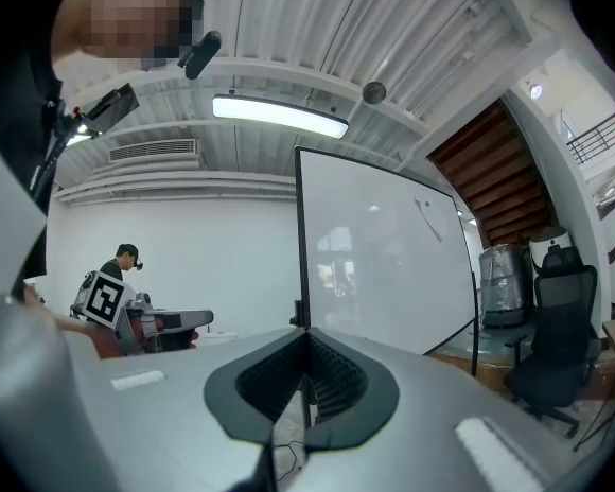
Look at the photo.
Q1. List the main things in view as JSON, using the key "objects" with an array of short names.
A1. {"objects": ["gripper", "whiteboard", "office chair", "person in a black cap", "black and white square marker", "ceiling light", "wooden stairs", "air vent", "silver-wrapped object"]}

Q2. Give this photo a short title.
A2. Gripper view of a bright workshop

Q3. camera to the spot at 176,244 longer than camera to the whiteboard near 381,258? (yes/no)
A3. yes

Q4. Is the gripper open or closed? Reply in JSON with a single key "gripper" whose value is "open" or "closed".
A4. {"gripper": "open"}

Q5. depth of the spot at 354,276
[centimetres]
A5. 52

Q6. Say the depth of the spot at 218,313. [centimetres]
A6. 197

